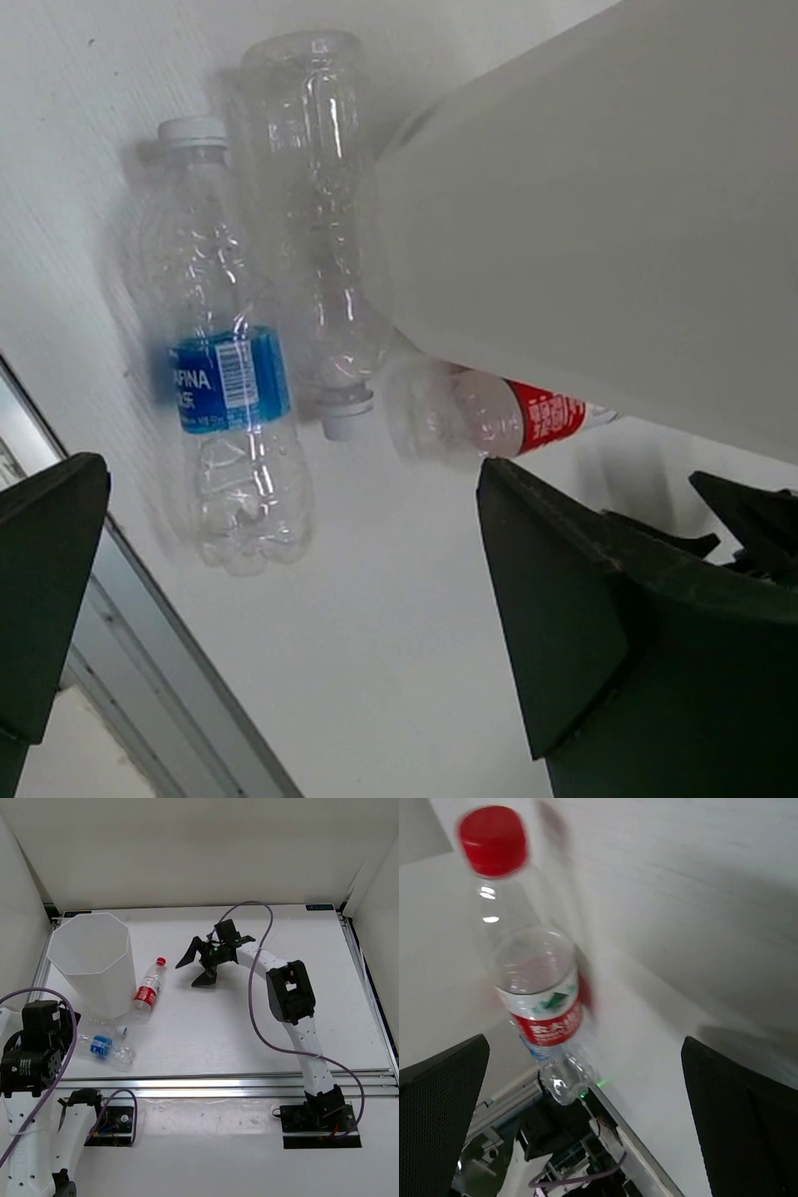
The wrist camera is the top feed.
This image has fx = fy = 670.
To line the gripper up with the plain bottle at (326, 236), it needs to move 0.4 in right.
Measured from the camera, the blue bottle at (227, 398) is 12.6 in away.
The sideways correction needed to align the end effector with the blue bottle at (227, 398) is 1.4 in left.
